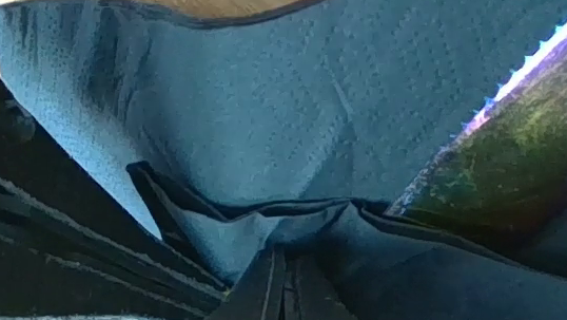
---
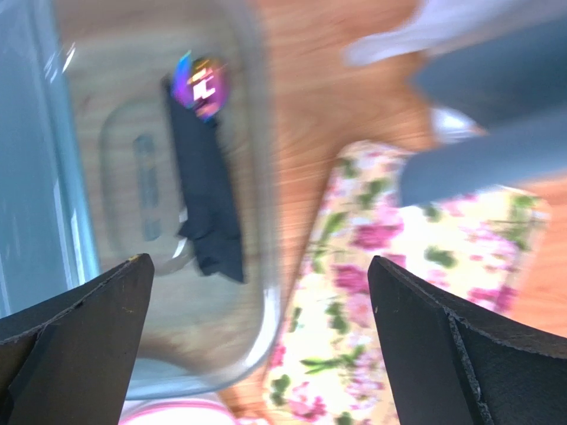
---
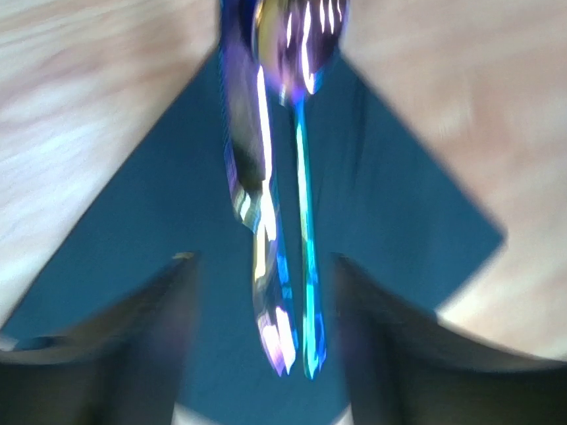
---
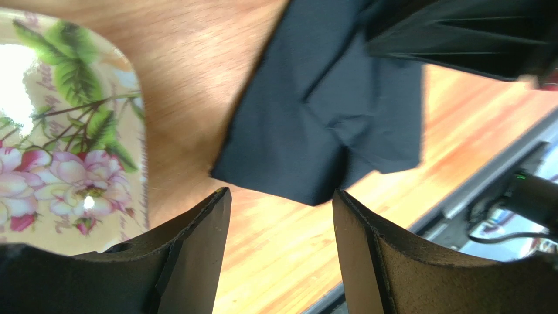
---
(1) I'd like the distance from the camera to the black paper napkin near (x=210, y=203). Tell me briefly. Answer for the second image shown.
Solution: About 0.388 m.
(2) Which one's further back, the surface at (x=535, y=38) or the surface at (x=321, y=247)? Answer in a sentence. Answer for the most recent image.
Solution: The surface at (x=321, y=247) sits farther back.
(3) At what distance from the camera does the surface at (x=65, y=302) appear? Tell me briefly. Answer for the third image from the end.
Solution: Close to 0.091 m.
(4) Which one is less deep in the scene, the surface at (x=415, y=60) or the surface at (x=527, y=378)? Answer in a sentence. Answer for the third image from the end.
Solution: That would be the surface at (x=527, y=378).
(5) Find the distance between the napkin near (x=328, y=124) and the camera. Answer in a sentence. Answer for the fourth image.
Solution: It's about 0.182 m away.
